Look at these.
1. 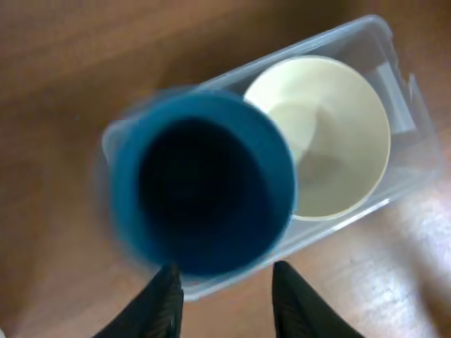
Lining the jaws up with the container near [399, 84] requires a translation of 0.186 meters right and 0.009 meters up.
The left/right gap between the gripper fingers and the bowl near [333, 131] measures 0.127 meters right.
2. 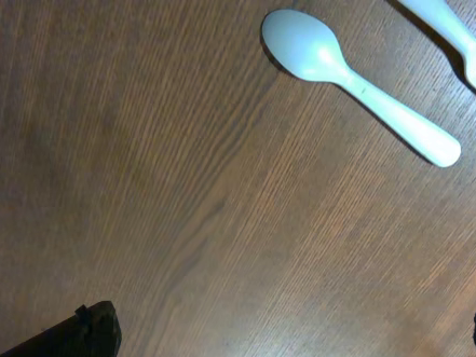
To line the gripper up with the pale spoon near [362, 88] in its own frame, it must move 0.039 meters up.
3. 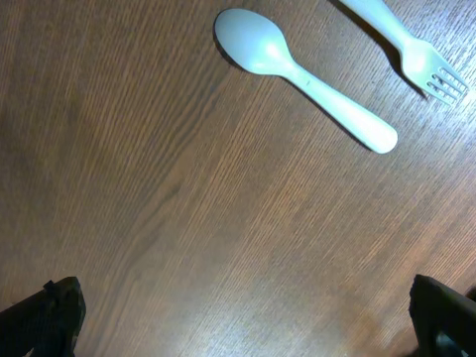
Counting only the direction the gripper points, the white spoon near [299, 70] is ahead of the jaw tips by 0.162 meters.
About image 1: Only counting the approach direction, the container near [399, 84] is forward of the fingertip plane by 0.270 meters.
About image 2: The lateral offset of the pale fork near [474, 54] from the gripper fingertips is 0.116 meters right.
